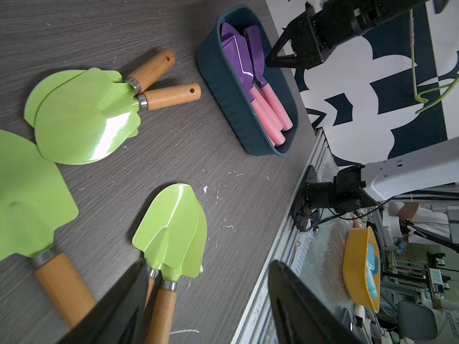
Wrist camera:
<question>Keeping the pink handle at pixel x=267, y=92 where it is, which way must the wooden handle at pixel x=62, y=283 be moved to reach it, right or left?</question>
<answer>right</answer>
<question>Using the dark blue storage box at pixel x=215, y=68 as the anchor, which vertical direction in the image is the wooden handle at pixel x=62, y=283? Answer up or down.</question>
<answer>down</answer>
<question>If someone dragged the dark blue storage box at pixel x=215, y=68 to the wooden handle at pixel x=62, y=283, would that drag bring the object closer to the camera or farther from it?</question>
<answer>closer</answer>
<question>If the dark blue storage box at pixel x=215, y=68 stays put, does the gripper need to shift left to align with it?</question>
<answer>no</answer>
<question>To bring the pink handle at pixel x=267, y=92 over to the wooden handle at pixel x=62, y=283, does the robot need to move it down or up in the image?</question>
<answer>down</answer>
